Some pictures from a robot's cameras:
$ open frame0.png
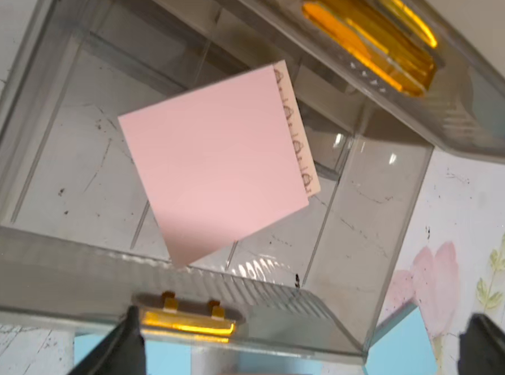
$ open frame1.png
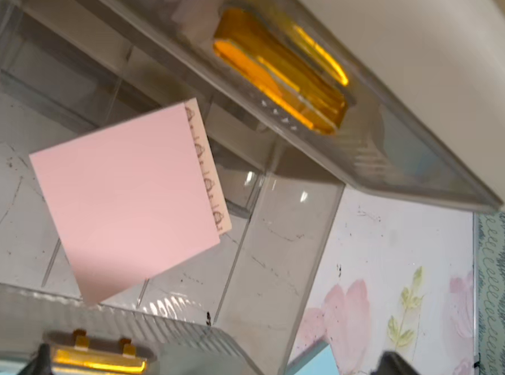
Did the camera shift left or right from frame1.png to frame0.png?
left
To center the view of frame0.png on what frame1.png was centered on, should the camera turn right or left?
right
